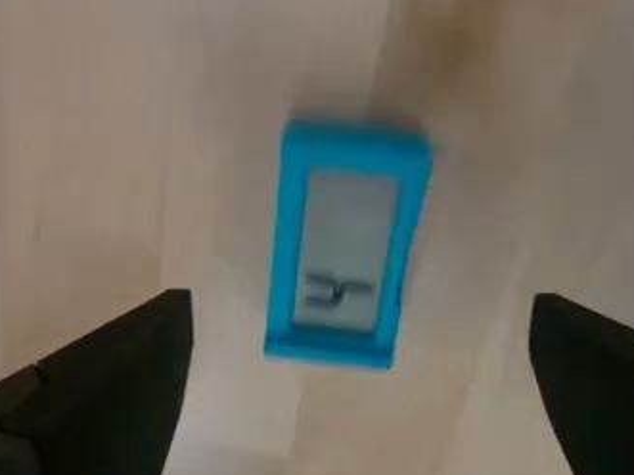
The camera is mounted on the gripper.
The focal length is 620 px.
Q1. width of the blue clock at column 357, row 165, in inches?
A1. 1.3in

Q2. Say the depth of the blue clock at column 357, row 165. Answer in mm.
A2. 149mm

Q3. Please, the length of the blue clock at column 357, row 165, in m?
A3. 0.065m

